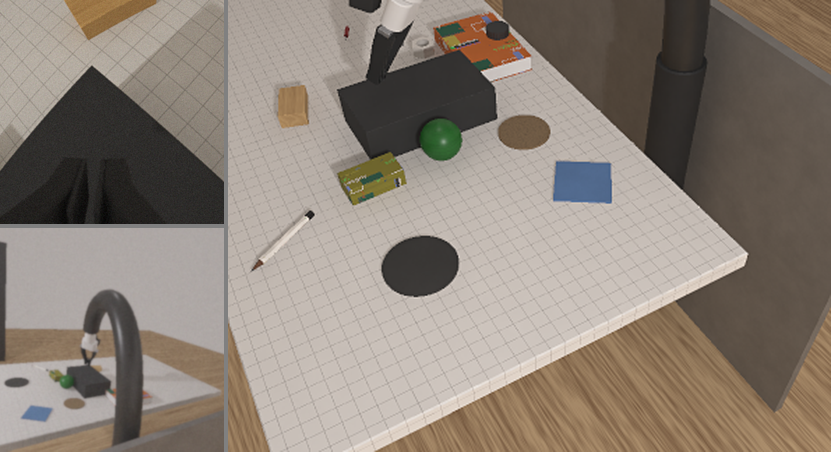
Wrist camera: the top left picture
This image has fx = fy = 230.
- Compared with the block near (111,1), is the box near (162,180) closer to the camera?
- yes
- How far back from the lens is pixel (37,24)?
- Close to 24.0 cm.
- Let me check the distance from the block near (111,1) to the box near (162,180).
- Roughly 16.3 cm.
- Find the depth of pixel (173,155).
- Approximately 12.3 cm.
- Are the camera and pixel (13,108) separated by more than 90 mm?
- yes
